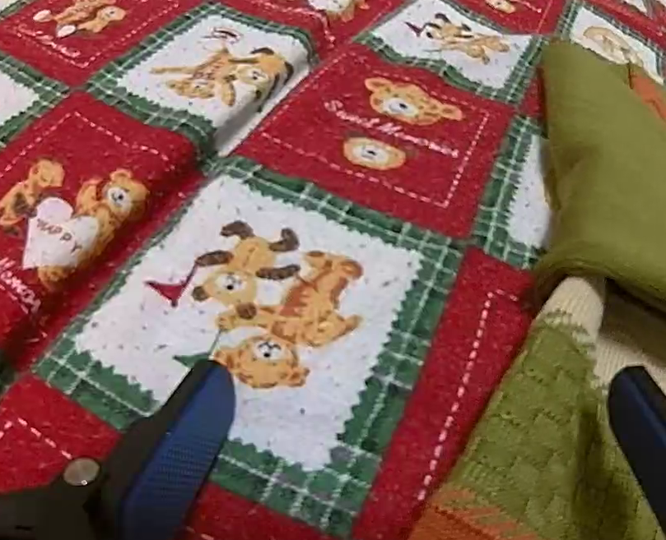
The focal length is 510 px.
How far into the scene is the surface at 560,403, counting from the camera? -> 105 millimetres
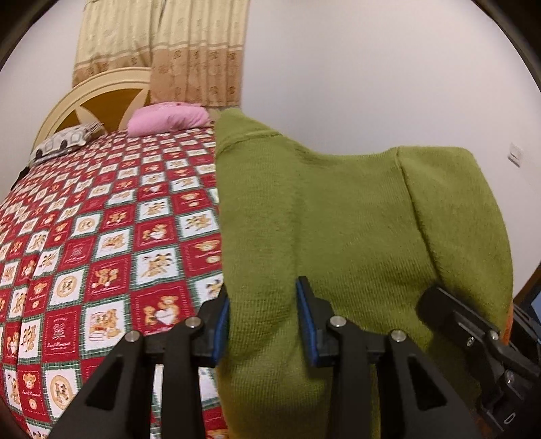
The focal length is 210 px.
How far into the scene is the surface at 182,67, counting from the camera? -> 1210 millimetres
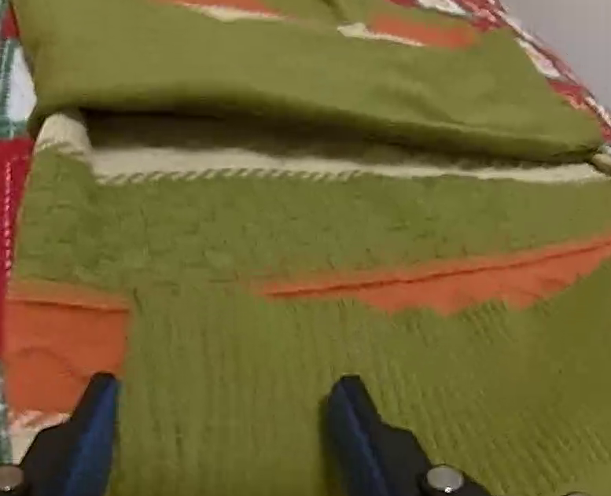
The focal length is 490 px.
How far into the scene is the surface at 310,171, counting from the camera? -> 198 millimetres
